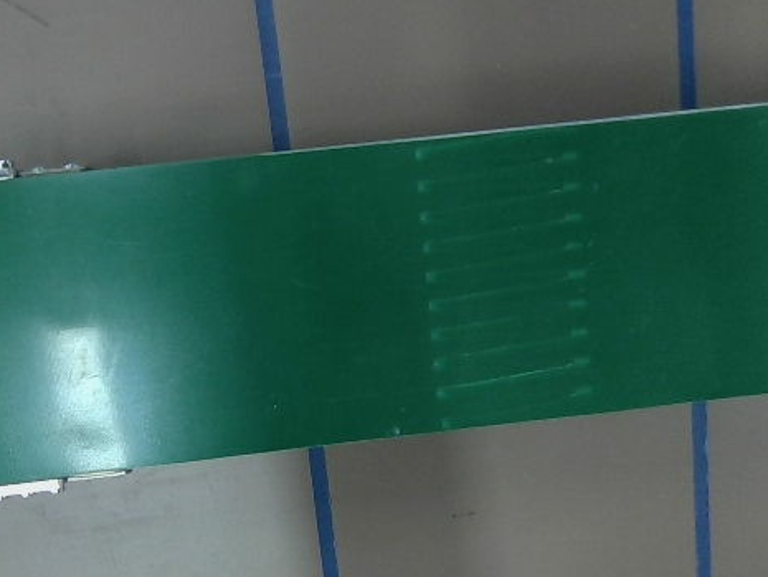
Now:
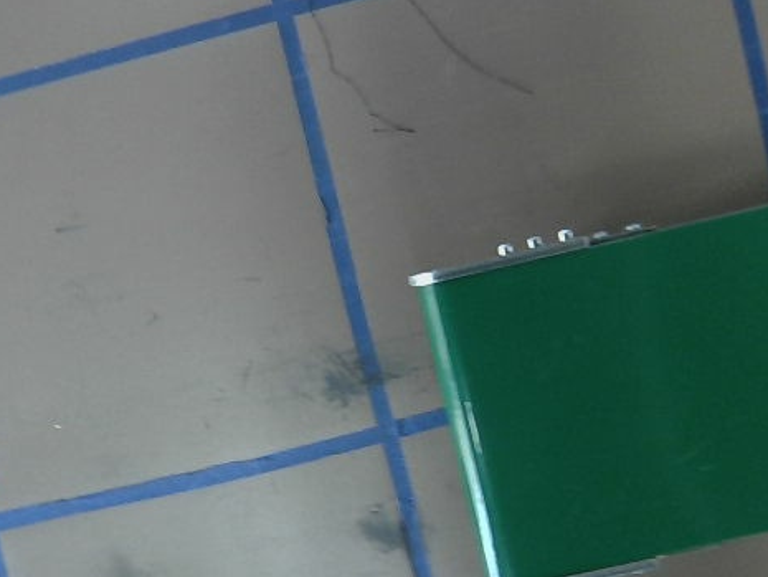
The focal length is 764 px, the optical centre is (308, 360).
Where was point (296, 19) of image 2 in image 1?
out of view
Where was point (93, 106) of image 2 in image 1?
out of view
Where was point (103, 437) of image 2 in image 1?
out of view
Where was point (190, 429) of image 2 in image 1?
out of view
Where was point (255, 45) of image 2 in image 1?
out of view
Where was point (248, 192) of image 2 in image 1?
out of view
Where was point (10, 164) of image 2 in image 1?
out of view
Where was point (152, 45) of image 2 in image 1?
out of view
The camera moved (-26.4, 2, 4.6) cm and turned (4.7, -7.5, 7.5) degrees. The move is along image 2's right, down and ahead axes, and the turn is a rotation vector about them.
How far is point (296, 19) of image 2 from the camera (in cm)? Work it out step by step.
In image 1: out of view, so can't triangulate
Estimated depth ≈ 41.5 cm
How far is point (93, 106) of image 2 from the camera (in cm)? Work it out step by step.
In image 1: out of view, so can't triangulate
Estimated depth ≈ 42.3 cm
